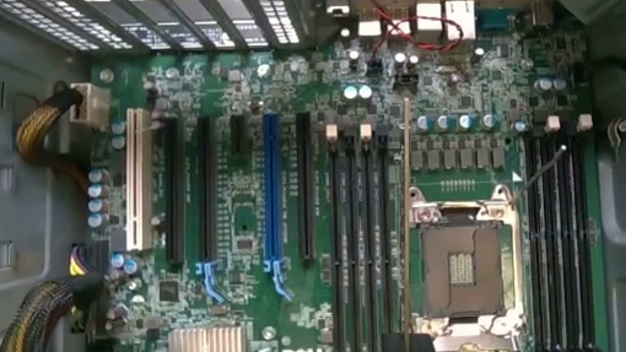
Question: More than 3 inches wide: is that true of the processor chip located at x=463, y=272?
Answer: Nope.

